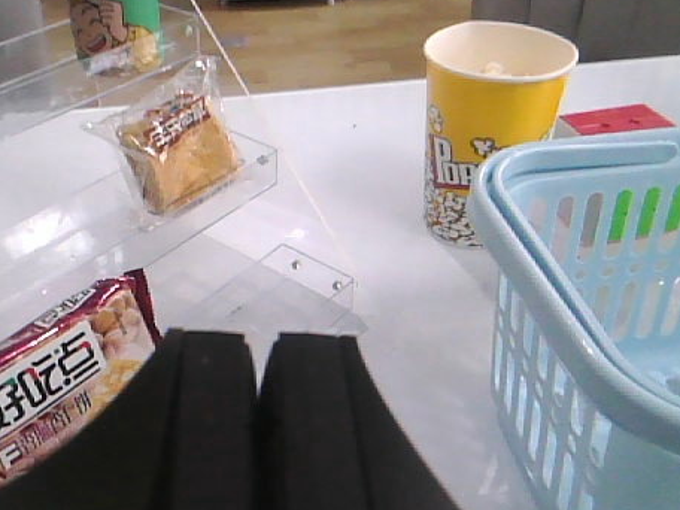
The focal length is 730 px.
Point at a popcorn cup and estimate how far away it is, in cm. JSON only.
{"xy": [531, 58], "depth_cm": 62.2}
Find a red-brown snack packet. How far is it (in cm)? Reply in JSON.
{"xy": [17, 401], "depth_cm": 40.1}
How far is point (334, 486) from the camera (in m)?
0.078
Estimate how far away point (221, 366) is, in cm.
10.1
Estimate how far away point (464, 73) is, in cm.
56.6
